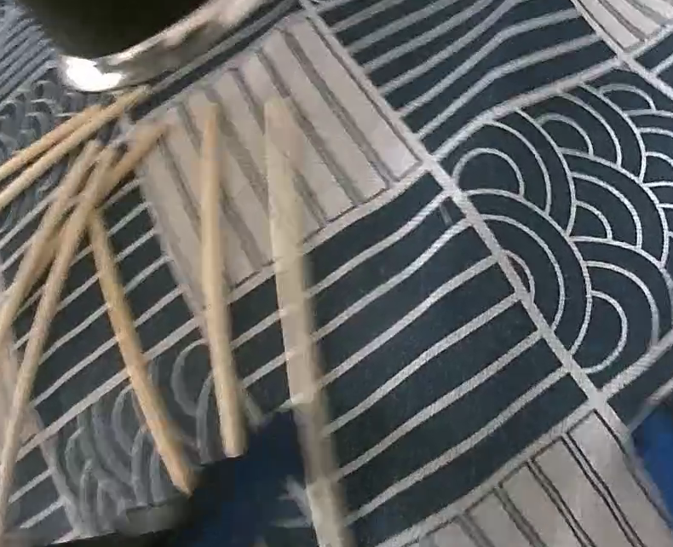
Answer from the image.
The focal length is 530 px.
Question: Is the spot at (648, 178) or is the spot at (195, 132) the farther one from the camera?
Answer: Looks like the spot at (195, 132).

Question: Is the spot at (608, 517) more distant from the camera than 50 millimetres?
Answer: Yes.

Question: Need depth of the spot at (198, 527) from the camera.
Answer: Looks like 77 millimetres.

